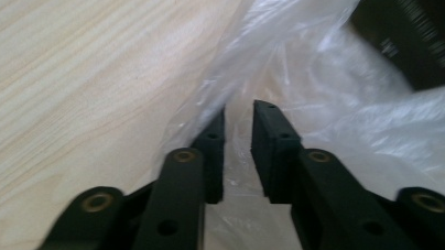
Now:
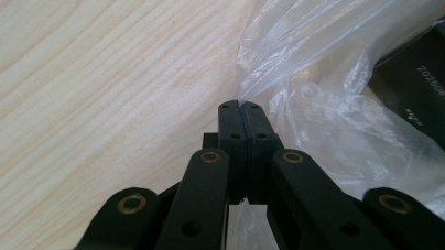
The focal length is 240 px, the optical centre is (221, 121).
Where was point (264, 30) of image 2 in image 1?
out of view
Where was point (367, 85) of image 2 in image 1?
[351, 25]
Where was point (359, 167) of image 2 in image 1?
[340, 100]
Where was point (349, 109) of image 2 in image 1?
[334, 47]
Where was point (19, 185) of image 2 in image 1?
[5, 113]
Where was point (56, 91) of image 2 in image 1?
[46, 19]
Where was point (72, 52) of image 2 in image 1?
out of view
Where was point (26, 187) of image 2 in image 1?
[13, 115]
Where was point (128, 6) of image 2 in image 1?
out of view
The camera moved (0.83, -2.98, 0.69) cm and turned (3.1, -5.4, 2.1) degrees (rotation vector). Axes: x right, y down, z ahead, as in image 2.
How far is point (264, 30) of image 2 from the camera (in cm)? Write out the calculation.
Same point in image 1: out of view, so can't triangulate
Depth by eye ≈ 11.5 cm
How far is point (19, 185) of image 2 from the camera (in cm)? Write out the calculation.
Same point in image 1: (5, 113)
Lens distortion: small
Corrected for the turn = (5, 113) rotated by (-3.1, 5.4, -2.1) degrees = (43, 133)
Shift in y = 133 − 185 = -52 px
Pixels from centre = 133 − 121 = 12 px
Depth = (focal length × move down − pixels from centre × move ahead) / shift = (240 × (-2.98) − 12 × 0.69) / (-52) = (-715.2 − 8.28) / (-52) = -723.48 / (-52) = 13.9 cm
